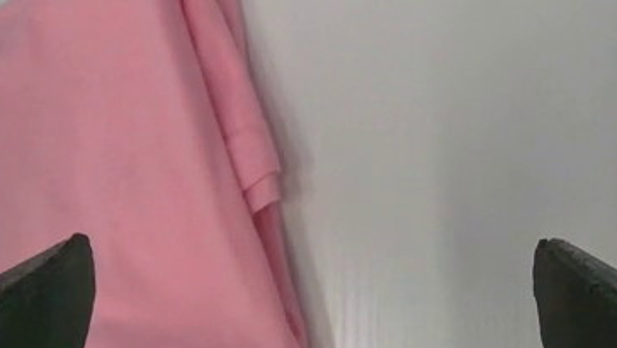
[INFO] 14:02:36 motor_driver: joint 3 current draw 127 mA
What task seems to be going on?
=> Probably folding or handling cloth
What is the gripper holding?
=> Nothing
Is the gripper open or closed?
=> Open
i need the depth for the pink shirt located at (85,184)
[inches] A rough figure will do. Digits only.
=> 13
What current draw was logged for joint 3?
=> The logged current draw for joint 3 was 127 mA.
